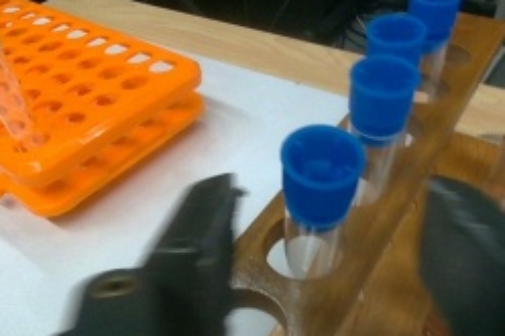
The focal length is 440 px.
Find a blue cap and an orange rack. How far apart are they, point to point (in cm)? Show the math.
Blue cap: at (322, 155), depth ≈ 9.0 cm
Orange rack: at (108, 86), depth ≈ 25.7 cm
Gap across the image ≈ 12.2 cm
Depth gap = 25.7 - 9.0 = 16.7 cm
Straight-line distance = √(gap across the image² + depth gap²) = √(12.2² + 16.7²) = 20.7 cm
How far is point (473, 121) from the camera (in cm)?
32.8
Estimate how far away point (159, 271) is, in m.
0.070
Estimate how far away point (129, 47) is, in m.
0.294
